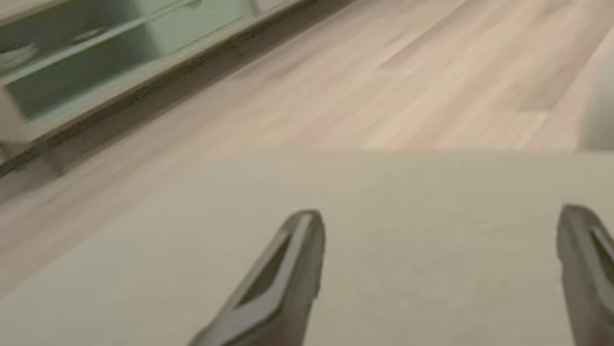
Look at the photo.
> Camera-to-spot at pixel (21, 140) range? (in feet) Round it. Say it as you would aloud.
Seven feet.
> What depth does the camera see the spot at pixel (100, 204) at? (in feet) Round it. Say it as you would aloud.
Six feet.
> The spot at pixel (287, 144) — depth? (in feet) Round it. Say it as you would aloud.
Five feet.
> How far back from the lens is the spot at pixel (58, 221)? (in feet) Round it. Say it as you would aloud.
Six feet.
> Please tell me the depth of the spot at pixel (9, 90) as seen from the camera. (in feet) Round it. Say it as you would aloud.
Seven feet.
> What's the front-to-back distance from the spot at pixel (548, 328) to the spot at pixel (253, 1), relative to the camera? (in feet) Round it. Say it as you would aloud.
Eight feet.
